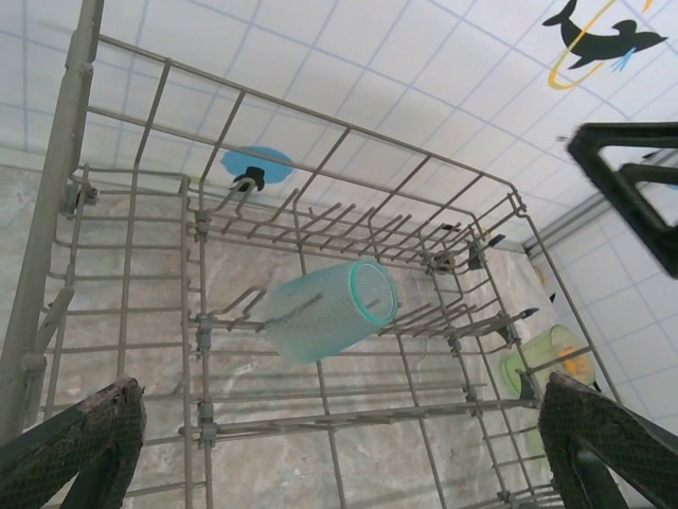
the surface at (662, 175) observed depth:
0.250 meters
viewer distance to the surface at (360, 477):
0.392 meters
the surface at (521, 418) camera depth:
0.556 meters
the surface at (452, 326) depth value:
0.584 meters
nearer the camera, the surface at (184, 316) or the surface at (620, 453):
the surface at (620, 453)
